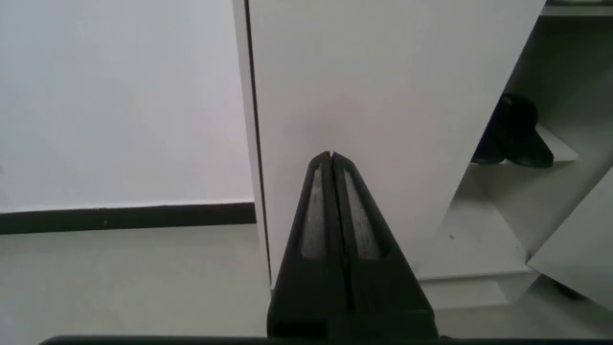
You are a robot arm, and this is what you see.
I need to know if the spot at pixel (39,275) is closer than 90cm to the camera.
Yep

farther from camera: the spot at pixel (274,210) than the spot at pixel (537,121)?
Nope

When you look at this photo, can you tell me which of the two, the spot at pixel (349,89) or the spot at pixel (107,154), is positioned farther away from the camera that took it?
spot at pixel (107,154)

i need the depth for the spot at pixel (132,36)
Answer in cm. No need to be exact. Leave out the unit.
48

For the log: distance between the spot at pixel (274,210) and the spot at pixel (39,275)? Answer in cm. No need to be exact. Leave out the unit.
62

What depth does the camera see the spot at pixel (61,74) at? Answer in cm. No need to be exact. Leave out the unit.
51

